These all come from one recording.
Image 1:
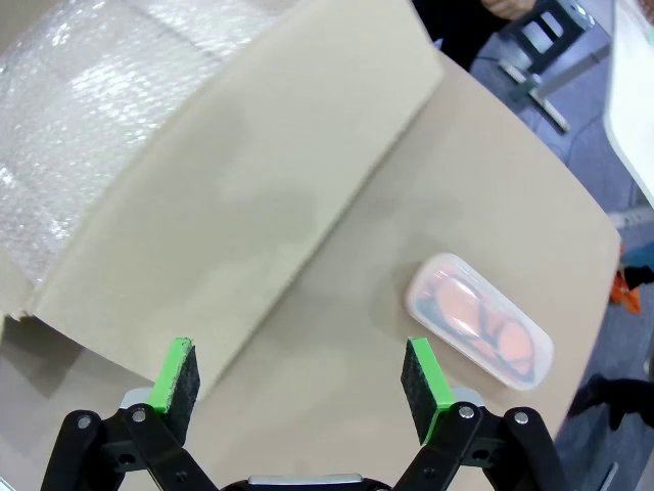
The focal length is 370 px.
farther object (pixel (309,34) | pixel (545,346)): pixel (545,346)
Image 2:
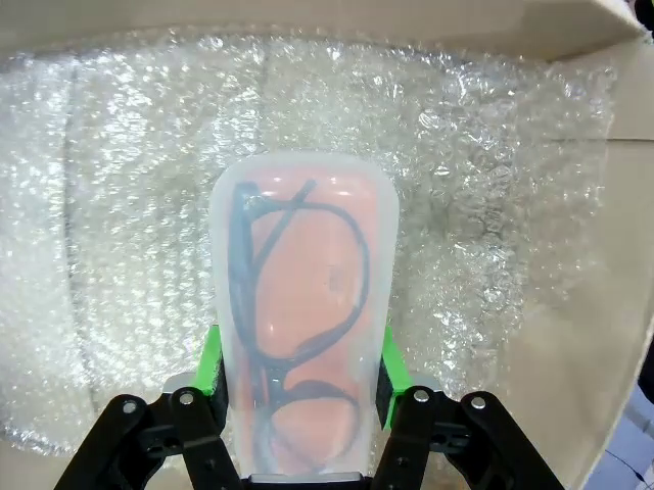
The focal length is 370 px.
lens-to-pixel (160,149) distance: 15 cm
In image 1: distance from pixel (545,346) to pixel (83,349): 40 cm
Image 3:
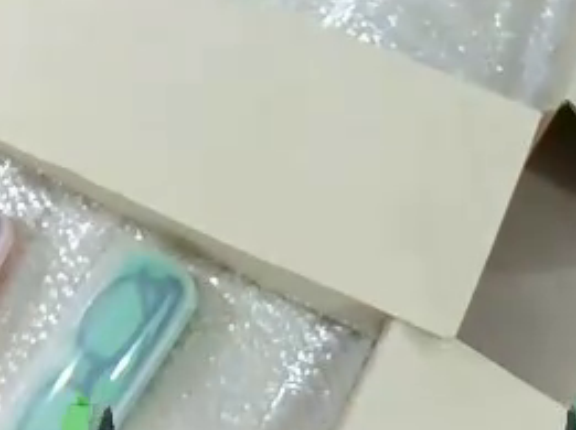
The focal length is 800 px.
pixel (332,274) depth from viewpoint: 40 cm
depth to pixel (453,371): 38 cm
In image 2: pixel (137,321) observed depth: 16 cm
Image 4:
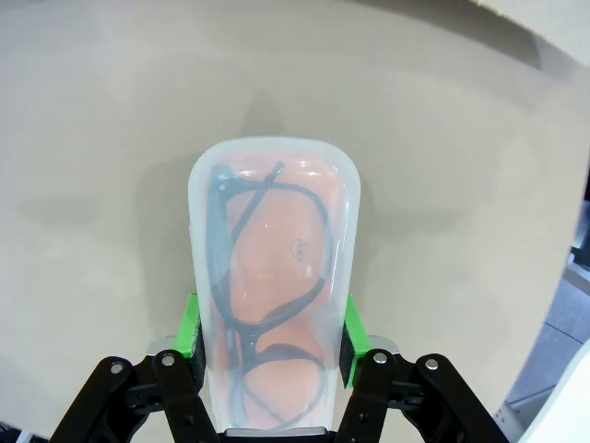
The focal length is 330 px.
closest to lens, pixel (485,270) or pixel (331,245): pixel (331,245)
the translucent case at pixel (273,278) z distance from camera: 12 cm
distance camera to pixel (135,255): 17 cm
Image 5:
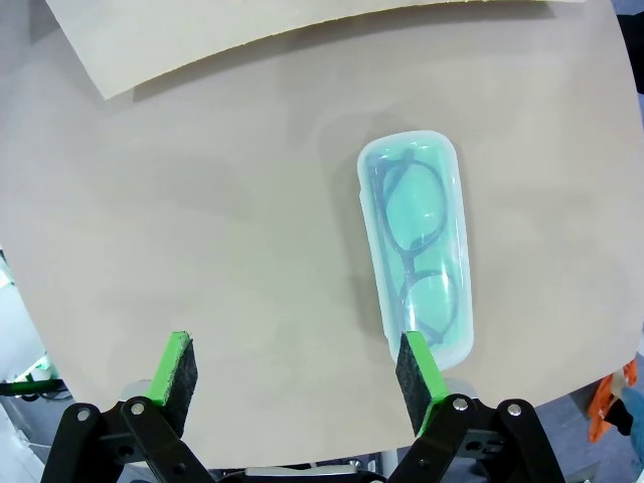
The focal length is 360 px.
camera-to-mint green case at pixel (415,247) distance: 23 cm
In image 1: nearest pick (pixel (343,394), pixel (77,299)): pixel (77,299)
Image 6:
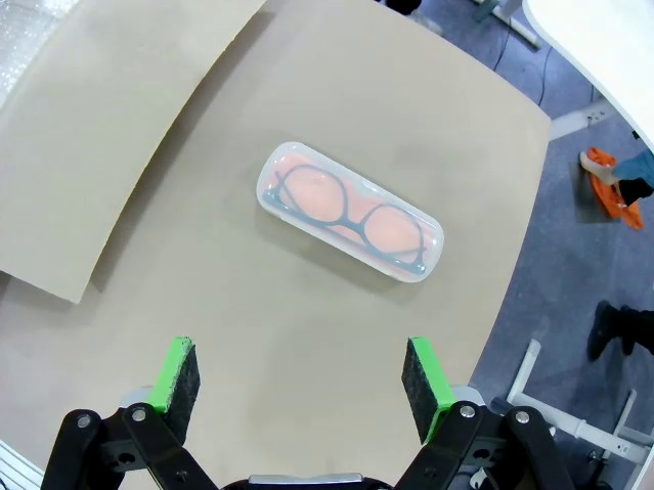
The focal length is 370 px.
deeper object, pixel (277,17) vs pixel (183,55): pixel (277,17)
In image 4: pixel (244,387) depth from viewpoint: 12 cm
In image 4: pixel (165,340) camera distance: 11 cm
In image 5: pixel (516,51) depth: 20 cm
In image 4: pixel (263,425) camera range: 13 cm
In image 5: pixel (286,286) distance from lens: 26 cm
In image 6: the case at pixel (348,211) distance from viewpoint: 30 cm
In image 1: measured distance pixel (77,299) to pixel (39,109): 20 cm
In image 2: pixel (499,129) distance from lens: 14 cm
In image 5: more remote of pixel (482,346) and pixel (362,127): pixel (482,346)
